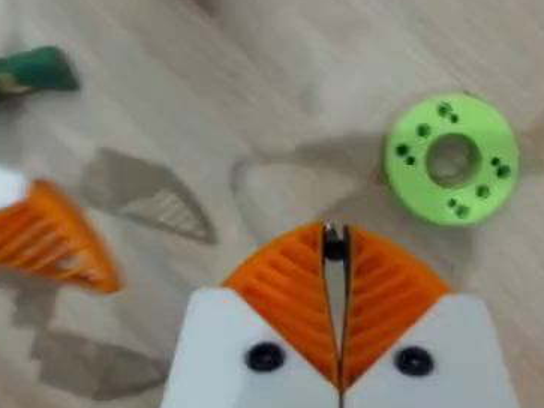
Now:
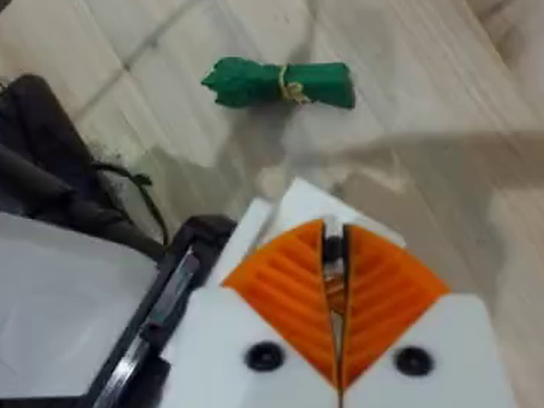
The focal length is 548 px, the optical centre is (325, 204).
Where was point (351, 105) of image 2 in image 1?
[76, 87]
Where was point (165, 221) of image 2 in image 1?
out of view
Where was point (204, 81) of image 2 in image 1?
out of view
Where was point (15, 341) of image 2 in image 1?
out of view
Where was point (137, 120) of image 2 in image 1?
out of view
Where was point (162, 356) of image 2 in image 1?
out of view
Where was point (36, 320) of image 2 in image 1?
out of view
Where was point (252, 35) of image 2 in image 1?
out of view
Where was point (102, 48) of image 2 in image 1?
out of view
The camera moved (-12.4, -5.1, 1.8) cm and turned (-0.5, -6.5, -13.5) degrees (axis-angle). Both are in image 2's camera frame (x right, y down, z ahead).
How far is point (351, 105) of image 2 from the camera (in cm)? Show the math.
In image 1: (76, 87)
Lens distortion: small
Corrected for the turn = (76, 87) rotated by (0.5, 6.5, 13.5) degrees = (179, 41)
Disparity in x = 179 - 351 = -172 px
Pixels from centre = 179 - 325 = -146 px
Depth = (focal length × move right - pixels from centre × move ahead) / disparity = (548 × (-12.4) - (-146) × 1.8) / (-172) = (-6795.2 - (-262.8)) / (-172) = -6532.4 / (-172) = 38.0 cm
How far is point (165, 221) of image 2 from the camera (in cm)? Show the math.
In image 1: out of view, so can't triangulate
Depth ≈ 41.1 cm
